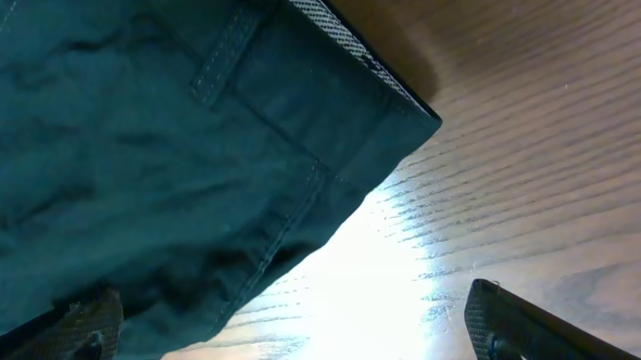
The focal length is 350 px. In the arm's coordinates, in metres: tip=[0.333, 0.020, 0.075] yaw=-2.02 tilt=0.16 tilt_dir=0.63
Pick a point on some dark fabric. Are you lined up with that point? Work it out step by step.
Dark fabric: pixel (149, 191)
Going straight down, the gripper lands at: (311, 208)
Offset right in the image ≈ -0.077 m
Offset up in the image ≈ 0.004 m
Image right, in the arm's axes = (cos(yaw), sin(yaw)) = (cos(-2.02), sin(-2.02)) = (-0.434, -0.901)
Image up, in the arm's axes = (-sin(yaw), cos(yaw)) = (0.901, -0.434)
Move = offset right × image right + offset up × image up = -0.077 × (-0.434, -0.901) + 0.004 × (0.901, -0.434) = (0.037, 0.068) m
New position = tip + move = (0.333, 0.020) + (0.037, 0.068) = (0.370, 0.088) m
Distance to move = √(0.037² + 0.068²) = 0.077 m
Lined up (within 0.02 m)? 0.077 ≥ 0.02, so no
